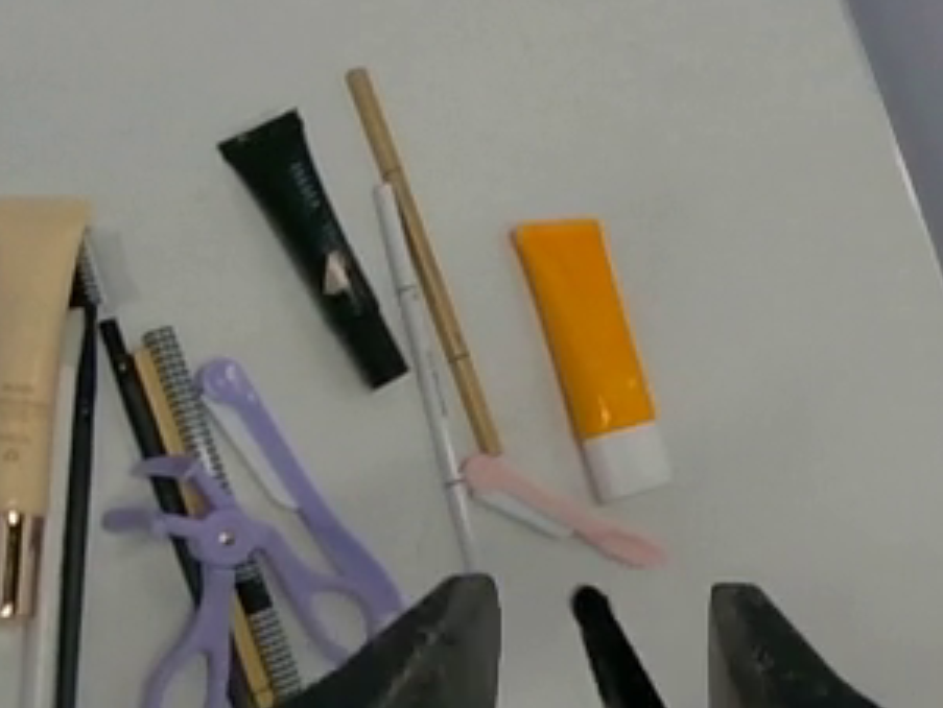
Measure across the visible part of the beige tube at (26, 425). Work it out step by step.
Physical size ~ 12.3 cm
Endpoints: (19, 617), (36, 197)
Size in pixels = sqrt((36 - 19)**2 + (617 - 197)**2) = 420 px
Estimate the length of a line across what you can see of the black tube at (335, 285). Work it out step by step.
Physical size ~ 9.5 cm
Endpoints: (257, 129), (384, 384)
Size in pixels = sqrt((384 - 257)**2 + (384 - 129)**2) = 285 px
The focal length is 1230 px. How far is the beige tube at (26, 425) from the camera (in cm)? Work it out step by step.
Distance from the camera = focal length * physical size / size in pixels = 1230 * 12.3 / 420 = 36.0 cm
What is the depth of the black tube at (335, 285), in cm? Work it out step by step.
Distance from the camera = focal length * physical size / size in pixels = 1230 * 9.5 / 285 = 41.0 cm
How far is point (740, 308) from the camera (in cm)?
57.8
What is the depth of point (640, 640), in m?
0.499
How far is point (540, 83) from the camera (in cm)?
51.8
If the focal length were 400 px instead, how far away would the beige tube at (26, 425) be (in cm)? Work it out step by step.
Distance from the camera = focal length * physical size / size in pixels = 400 * 12.3 / 420 = 11.7 cm
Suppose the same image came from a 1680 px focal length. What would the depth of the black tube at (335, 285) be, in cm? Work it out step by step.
Distance from the camera = focal length * physical size / size in pixels = 1680 * 9.5 / 285 = 56.0 cm
